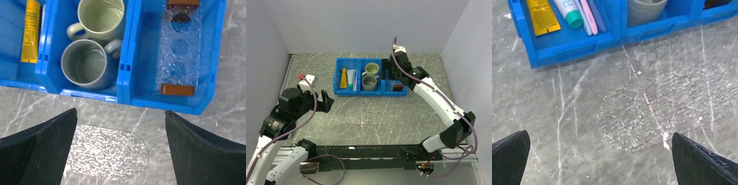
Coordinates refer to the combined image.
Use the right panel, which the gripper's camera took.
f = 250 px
Prompt: How long is a straight line from the fingertips to the teal cap at 574,20?
Response: 34.0 centimetres

Prompt: Where does the yellow toothpaste at 538,2 sit laterally compared with the fingertips?
Response: 12.5 centimetres left

Prompt: By how much, and which way, is the thin pink toothbrush at 583,2 off to the side of the gripper?
Response: 4.7 centimetres left

Prompt: What is the projected distance from the fingertips to the thin pink toothbrush at 583,2 along the approach direction?
Response: 36.8 centimetres

Prompt: How far should the end effector advance along its axis to be level with the yellow toothpaste at 538,2?
Response: 34.5 centimetres

